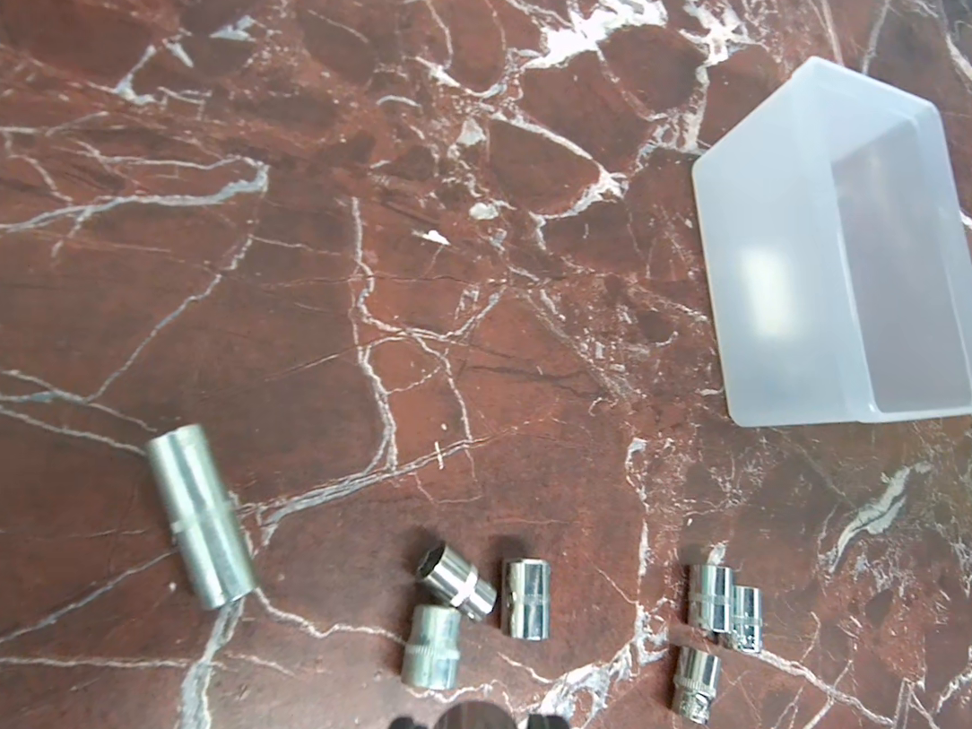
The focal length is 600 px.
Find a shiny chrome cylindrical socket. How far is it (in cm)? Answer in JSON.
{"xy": [192, 488], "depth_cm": 16.8}
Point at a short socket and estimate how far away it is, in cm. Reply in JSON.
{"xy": [526, 574], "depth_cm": 21.5}
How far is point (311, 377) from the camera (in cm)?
20.4
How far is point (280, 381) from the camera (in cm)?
19.8
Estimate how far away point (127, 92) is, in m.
0.191
